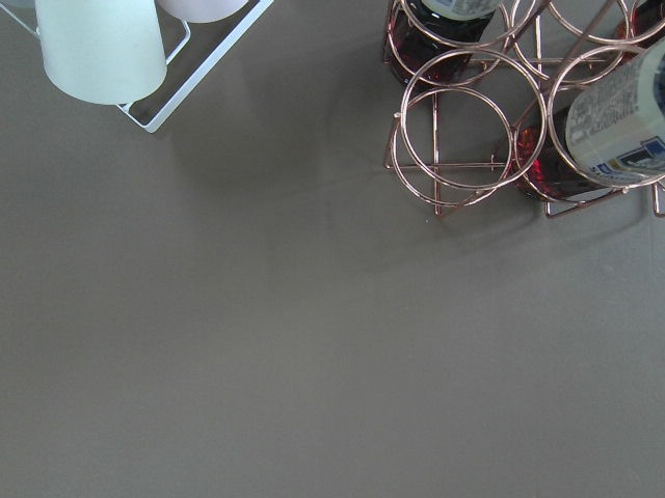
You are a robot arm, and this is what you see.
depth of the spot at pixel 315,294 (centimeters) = 39.4
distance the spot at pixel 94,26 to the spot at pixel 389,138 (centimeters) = 22.4
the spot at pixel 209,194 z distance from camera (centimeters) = 40.3
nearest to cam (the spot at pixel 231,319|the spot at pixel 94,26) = spot at pixel 94,26
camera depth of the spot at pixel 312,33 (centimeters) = 41.3
